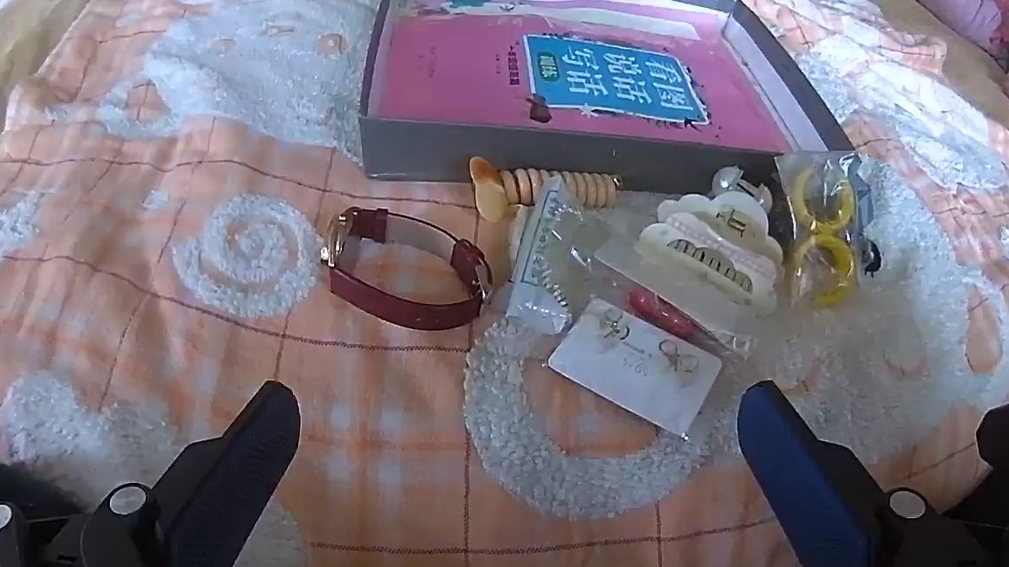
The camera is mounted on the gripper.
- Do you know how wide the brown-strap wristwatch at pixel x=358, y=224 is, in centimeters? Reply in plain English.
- Edge to edge, the brown-strap wristwatch at pixel x=358, y=224 spans 7.0 cm.
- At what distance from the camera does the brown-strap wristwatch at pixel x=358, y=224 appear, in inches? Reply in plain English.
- The brown-strap wristwatch at pixel x=358, y=224 has a depth from the camera of 9.2 in.
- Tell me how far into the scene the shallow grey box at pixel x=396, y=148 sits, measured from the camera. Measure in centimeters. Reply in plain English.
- The estimated depth of the shallow grey box at pixel x=396, y=148 from the camera is 25.6 cm.
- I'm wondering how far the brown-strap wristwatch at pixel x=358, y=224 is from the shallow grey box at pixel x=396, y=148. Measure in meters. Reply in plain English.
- Going straight from the shallow grey box at pixel x=396, y=148 to the brown-strap wristwatch at pixel x=358, y=224 covers 0.046 m.
